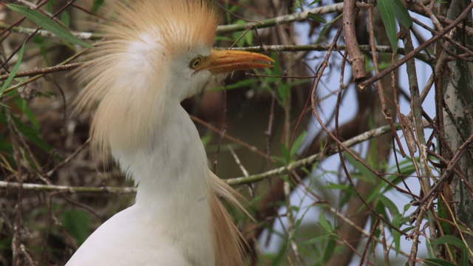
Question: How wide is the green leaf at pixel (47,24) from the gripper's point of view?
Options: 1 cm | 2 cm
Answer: 1 cm

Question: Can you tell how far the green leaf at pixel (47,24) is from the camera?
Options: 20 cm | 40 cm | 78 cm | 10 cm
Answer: 78 cm

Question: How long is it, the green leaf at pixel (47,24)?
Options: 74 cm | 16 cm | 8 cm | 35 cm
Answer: 8 cm

